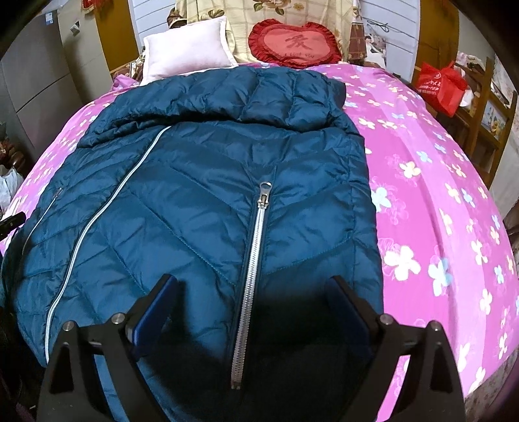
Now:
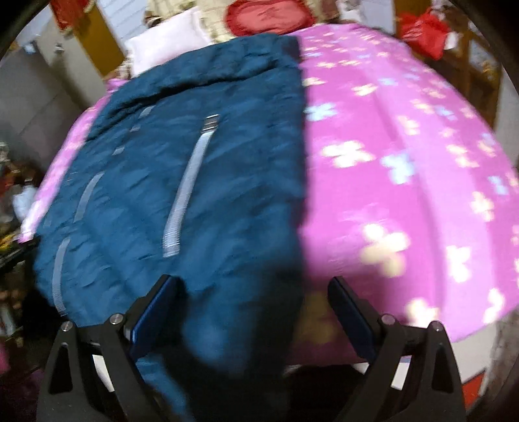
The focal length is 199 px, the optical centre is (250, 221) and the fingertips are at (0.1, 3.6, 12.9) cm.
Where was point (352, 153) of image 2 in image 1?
[408, 262]
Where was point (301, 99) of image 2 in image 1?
[368, 185]
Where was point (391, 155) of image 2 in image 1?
[435, 262]
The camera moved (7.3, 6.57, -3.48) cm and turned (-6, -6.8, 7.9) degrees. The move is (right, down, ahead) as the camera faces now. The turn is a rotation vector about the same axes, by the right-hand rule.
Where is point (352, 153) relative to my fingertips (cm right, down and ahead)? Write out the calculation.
Match in image 1: (408, 262)
Lens distortion: too large to triangulate
Estimated depth: about 15.9 cm
Right of the camera: about 9.5 cm
Down from the camera: about -6.3 cm
From the fingertips = (right, down, depth) - fingertips = (9.5, -6.3, 15.9) - (0.1, 3.6, 12.9) = (9.4, -9.9, 3.0) cm
If I closed now, would that point be between the fingertips? no
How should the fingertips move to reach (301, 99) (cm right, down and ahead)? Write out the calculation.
Match in image 1: (368, 185)
Lens distortion: too large to triangulate
Estimated depth: about 18.8 cm
Right of the camera: about 5.8 cm
Down from the camera: about -13.8 cm
From the fingertips = (right, down, depth) - fingertips = (5.8, -13.8, 18.8) - (0.1, 3.6, 12.9) = (5.7, -17.4, 5.9) cm
If I closed now, would that point be between the fingertips? no
